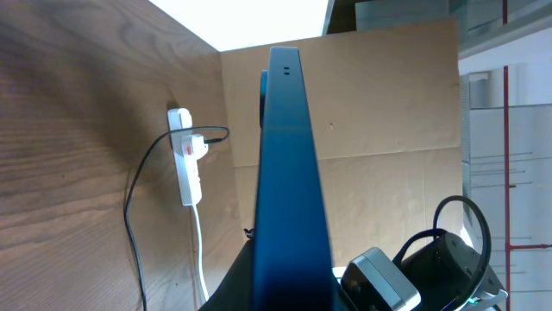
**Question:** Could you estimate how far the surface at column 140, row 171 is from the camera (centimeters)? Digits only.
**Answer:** 46.0

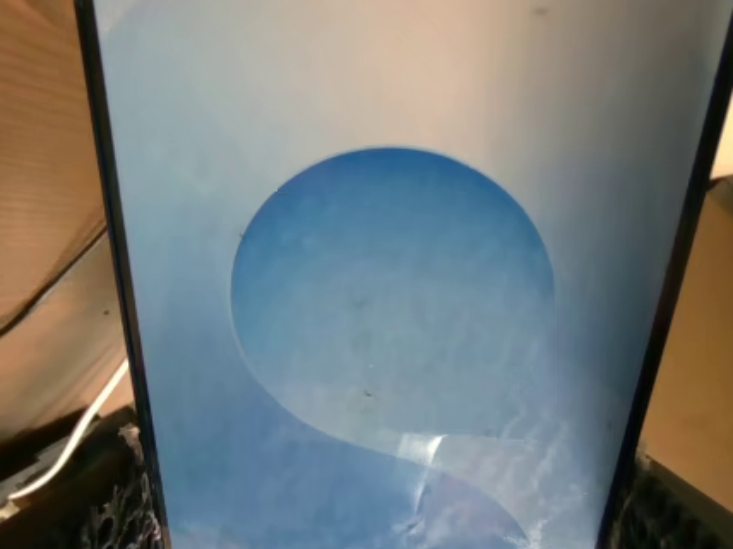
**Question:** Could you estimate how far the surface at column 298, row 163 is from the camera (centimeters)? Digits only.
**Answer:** 6.9

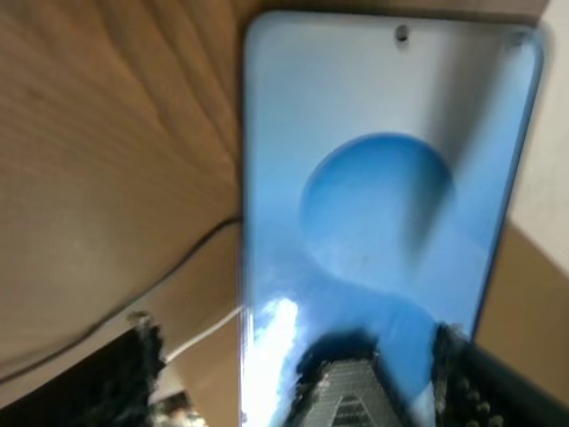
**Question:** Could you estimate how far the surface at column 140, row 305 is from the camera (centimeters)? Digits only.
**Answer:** 33.4

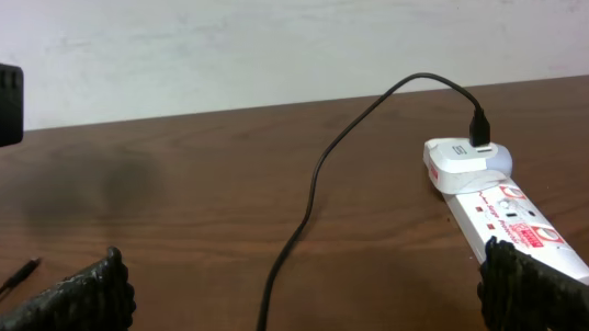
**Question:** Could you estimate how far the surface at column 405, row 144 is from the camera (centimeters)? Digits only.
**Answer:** 45.6

